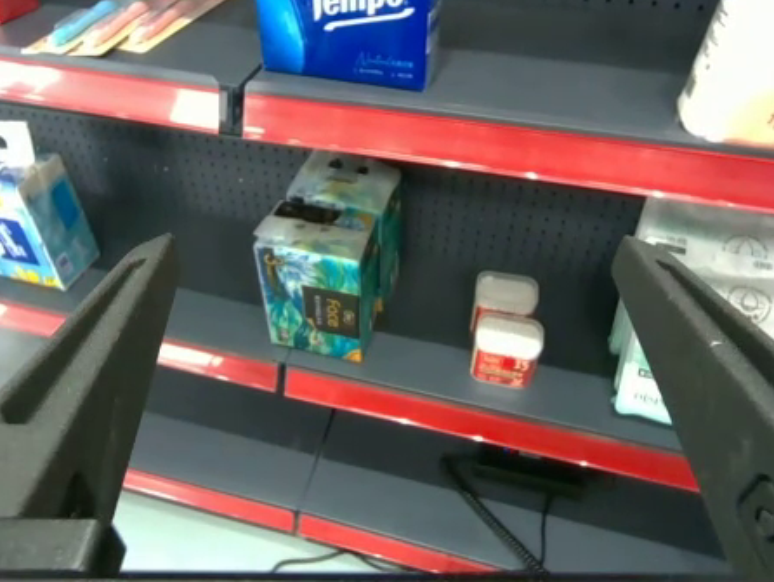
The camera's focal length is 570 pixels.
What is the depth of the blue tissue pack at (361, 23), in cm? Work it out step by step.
Physical span: about 15.7 cm
Endpoints: (259, 23), (438, 23)
Span in the image = 438 - 259 = 179 px
Depth = focal length * physical span / span in the image = 570 * 15.7 / 179 = 50.0 cm
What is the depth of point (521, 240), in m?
0.851
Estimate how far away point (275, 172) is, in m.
0.887
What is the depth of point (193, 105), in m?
0.514
